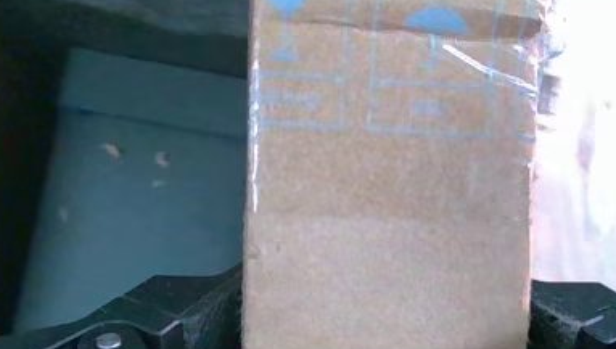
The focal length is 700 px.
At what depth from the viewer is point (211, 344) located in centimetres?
12.2

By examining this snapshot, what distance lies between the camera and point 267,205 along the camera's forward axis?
0.389 feet

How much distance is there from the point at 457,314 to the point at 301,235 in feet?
0.097

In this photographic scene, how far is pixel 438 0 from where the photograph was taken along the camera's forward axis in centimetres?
11.9

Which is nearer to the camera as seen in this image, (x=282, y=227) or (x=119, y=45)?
(x=282, y=227)

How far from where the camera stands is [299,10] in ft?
0.392

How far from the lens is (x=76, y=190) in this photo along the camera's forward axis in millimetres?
480

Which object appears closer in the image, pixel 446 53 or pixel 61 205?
pixel 446 53

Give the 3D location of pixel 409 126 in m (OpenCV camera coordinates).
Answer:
(0.017, -0.008, 0.118)

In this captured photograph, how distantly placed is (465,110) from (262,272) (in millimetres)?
44

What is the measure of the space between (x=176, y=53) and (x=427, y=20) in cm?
35.4

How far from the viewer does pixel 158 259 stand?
475 mm

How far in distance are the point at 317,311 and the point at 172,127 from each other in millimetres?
383

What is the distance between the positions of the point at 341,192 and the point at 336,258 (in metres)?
0.011

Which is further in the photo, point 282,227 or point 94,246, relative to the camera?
point 94,246

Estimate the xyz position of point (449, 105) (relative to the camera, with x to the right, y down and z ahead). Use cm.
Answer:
(2.4, -1.1, 11.8)

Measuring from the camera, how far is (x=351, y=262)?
0.118 metres

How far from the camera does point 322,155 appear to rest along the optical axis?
11.8 centimetres

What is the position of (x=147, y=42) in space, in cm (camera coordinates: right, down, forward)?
(-9.9, -8.1, 44.3)

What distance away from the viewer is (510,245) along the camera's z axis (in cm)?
11.7
